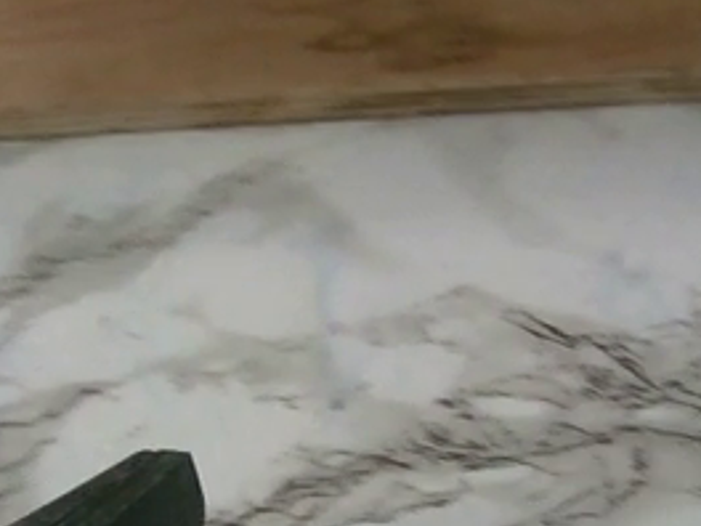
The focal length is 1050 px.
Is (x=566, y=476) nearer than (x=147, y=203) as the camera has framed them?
Yes

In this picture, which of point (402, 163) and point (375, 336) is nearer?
point (375, 336)

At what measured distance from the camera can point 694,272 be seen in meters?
0.263

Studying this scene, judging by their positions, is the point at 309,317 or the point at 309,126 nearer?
the point at 309,317

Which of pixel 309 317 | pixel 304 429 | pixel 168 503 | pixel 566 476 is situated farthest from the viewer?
pixel 309 317

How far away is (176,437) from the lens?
0.261 m

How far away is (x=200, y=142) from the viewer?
1.057ft

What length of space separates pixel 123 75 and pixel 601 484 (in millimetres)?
189

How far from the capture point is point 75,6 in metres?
0.350

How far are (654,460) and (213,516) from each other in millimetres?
104

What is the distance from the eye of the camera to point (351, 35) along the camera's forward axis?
321 millimetres

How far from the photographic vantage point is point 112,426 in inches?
10.49

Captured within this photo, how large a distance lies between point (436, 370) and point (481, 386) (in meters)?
0.012

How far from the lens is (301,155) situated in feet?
1.022

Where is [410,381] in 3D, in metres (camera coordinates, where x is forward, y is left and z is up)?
(0.258, -0.015, -0.029)

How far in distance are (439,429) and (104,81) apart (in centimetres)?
15.4

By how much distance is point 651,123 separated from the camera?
0.296 meters

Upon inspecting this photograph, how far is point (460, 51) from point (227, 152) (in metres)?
0.075

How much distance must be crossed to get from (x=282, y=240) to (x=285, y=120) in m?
0.044

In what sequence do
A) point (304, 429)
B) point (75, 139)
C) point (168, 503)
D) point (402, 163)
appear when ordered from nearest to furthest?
point (168, 503) < point (304, 429) < point (402, 163) < point (75, 139)

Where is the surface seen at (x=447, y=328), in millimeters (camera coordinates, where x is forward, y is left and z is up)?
(266, -25, -17)

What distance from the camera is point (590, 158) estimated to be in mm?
292

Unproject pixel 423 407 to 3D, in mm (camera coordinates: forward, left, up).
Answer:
(253, -18, -35)
